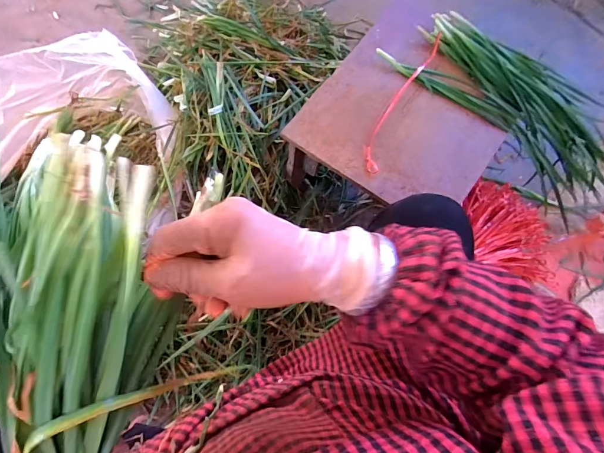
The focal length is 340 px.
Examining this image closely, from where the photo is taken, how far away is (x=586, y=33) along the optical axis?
133.7cm

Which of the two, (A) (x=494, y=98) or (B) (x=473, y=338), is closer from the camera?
(B) (x=473, y=338)

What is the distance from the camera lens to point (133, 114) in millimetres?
818

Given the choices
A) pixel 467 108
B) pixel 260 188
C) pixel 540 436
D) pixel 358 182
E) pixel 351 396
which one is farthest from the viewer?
pixel 260 188

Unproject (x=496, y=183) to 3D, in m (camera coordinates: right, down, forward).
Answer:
(0.508, -0.112, 0.908)

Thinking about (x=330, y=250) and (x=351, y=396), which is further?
(x=351, y=396)

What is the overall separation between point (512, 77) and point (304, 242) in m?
0.678

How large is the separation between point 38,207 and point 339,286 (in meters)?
0.209

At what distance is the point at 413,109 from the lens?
0.642m

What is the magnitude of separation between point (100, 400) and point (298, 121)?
0.506 m

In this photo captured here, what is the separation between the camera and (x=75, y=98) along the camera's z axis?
767 mm

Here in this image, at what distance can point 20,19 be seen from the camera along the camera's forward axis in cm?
106.9

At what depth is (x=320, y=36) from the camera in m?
0.956

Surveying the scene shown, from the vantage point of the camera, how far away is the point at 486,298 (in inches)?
9.17

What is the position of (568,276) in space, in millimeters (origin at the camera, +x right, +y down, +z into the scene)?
(723, 136, 949)

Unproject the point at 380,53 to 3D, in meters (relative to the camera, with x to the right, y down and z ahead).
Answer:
(0.149, -0.331, 0.658)

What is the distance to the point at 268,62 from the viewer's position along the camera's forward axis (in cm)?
80.1

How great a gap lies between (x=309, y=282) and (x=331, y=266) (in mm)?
17

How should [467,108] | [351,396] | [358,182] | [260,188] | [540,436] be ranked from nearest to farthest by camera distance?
1. [540,436]
2. [351,396]
3. [358,182]
4. [467,108]
5. [260,188]

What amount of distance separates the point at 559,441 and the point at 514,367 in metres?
0.045

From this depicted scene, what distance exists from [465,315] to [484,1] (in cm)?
133.9

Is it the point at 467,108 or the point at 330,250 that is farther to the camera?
the point at 467,108

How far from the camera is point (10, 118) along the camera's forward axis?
2.403 ft
